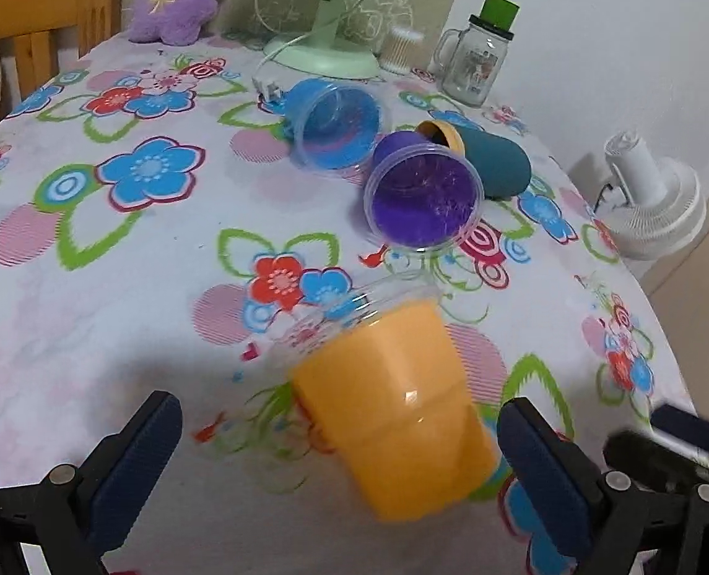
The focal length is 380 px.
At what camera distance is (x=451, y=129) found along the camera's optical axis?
0.944 ft

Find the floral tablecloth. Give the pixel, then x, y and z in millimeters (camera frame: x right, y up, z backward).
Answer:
[98, 287], at (-141, 0, -176)

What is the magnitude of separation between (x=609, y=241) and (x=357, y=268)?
0.351 m

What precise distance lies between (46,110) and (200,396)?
35.8 cm

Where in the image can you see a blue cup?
[336, 126]

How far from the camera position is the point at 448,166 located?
0.243 metres

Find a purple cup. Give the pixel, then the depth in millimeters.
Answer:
(423,197), 291 millimeters

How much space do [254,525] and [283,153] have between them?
0.888ft

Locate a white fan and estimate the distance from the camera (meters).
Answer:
(649, 200), 0.625 meters

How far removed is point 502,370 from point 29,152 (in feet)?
1.335

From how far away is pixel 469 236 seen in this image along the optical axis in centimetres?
29.4

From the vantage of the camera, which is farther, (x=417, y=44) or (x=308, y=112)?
(x=417, y=44)

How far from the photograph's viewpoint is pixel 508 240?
0.308 m

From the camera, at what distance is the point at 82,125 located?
263 millimetres

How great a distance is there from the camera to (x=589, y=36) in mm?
540

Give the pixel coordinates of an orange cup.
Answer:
(398, 410)

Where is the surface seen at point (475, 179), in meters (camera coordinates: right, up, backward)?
(0.076, 0.067, -0.222)

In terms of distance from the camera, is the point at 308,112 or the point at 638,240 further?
the point at 638,240

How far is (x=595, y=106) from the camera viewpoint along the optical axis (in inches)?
26.36

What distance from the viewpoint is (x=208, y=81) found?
364 mm

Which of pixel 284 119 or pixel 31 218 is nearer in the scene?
pixel 31 218

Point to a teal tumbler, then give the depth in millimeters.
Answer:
[488, 157], 301 millimeters

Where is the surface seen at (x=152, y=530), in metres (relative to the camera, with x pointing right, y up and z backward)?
(-0.080, -0.099, -0.114)
